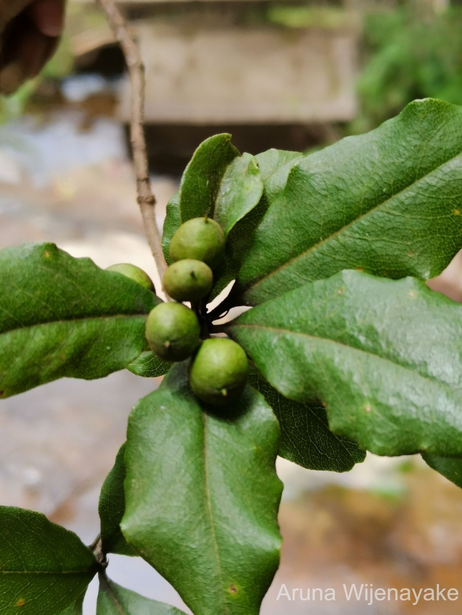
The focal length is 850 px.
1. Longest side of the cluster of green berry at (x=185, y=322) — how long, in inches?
1.0 in
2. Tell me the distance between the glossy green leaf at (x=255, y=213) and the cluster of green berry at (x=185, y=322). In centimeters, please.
2.5 cm
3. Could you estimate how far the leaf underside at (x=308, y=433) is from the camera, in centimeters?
14.7 cm
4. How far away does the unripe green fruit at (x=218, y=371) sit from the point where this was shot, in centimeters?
11.4 cm
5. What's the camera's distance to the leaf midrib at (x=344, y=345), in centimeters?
11.4 cm
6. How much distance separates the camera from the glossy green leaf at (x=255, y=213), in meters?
0.131 m
